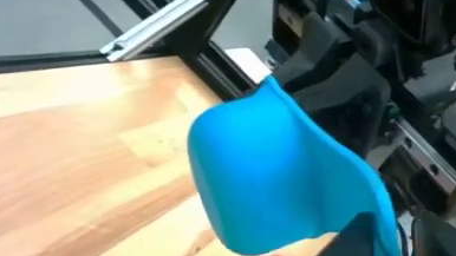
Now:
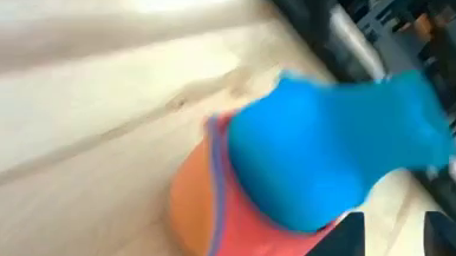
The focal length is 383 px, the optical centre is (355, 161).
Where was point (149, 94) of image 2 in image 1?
[175, 248]
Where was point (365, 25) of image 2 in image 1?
hidden
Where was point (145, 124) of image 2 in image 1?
out of view
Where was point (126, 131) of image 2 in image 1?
out of view
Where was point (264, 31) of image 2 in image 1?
hidden
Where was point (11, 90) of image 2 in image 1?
out of view
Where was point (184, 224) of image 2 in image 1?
out of view
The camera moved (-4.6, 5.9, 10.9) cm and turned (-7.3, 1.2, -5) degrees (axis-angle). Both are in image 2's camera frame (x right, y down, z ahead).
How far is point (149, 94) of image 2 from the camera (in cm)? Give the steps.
Match in image 1: (175, 248)
Lens distortion: small
Corrected for the turn = (175, 248) rotated by (7.3, -1.2, 5) degrees = (164, 182)
Disparity in y = 182 - 94 = 88 px
Pixels from centre = 182 - 161 = 21 px
Depth = (focal length * move down - pixels from centre * move ahead) / disparity = (383 * 5.9 - 21 * 10.9) / 88 = (2259.7 - 228.9) / 88 = 2030.8 / 88 = 23.1 cm
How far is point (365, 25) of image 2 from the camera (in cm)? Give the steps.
Match in image 1: hidden, so can't triangulate
Depth ~ 262.7 cm
